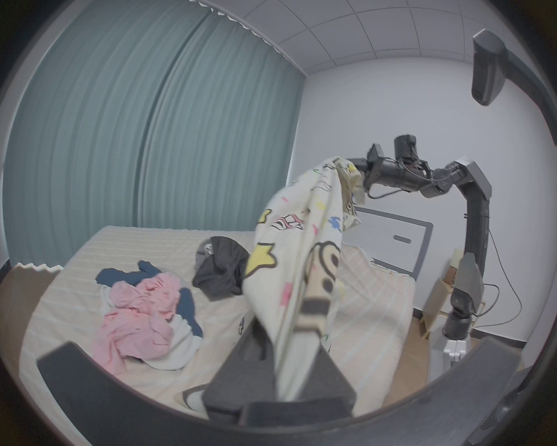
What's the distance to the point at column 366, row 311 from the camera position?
0.51 metres

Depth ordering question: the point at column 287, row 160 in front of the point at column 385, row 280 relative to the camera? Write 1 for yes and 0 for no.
0

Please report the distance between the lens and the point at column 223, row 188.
1.51 metres

